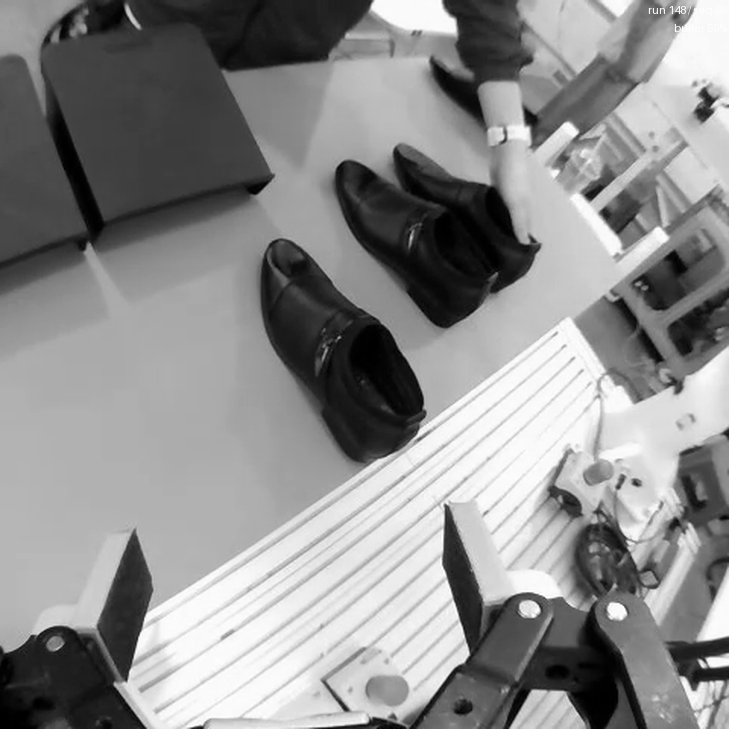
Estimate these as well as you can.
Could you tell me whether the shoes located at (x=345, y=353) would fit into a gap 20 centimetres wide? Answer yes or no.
Yes.

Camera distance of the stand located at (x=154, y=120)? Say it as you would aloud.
Fifty-six centimetres.

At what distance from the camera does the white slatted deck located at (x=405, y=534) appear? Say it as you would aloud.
Seventy-two centimetres.

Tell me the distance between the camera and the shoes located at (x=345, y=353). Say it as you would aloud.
Fifty-two centimetres.

